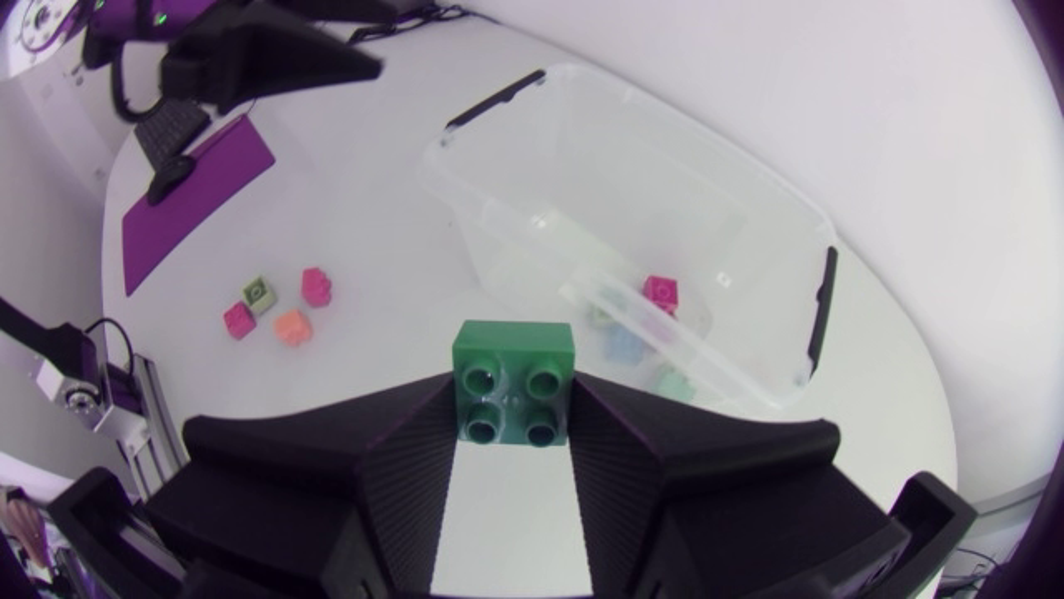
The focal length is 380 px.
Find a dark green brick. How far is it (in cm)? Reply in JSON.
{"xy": [512, 381], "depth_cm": 9.6}
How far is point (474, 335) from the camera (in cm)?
10.1
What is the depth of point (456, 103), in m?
0.544
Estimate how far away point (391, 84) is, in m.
0.579
